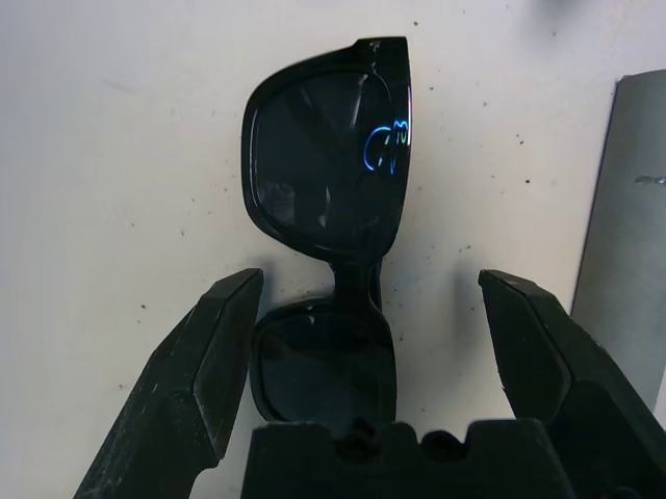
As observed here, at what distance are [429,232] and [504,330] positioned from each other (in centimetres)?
5.0

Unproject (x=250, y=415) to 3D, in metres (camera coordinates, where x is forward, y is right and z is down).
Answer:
(0.157, -0.030, 0.064)

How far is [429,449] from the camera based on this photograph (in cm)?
6.1

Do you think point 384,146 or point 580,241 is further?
point 580,241

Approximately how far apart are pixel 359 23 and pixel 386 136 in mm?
40

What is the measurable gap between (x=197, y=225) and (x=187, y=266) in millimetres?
15

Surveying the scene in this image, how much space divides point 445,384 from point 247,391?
80 millimetres

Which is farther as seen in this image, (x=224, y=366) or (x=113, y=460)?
(x=224, y=366)

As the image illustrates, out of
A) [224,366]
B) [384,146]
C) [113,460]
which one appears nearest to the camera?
[113,460]

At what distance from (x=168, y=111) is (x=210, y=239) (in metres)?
0.043

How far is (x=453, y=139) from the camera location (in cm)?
14.0

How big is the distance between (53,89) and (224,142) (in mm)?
51

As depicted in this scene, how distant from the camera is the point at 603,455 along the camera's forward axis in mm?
74

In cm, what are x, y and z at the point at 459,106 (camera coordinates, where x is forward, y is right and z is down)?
(13.8, 4.4, -4.8)

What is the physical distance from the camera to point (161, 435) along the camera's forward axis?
0.071 m

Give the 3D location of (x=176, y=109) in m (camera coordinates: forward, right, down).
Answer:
(0.126, -0.047, -0.043)

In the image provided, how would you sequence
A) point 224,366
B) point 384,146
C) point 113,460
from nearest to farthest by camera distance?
1. point 113,460
2. point 224,366
3. point 384,146

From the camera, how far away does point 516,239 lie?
0.507 ft

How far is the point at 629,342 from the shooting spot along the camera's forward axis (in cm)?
14.6

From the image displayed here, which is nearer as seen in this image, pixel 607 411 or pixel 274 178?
pixel 607 411

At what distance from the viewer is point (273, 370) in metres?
0.142

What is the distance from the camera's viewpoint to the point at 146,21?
11.8 cm

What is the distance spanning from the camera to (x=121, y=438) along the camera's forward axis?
6.6cm
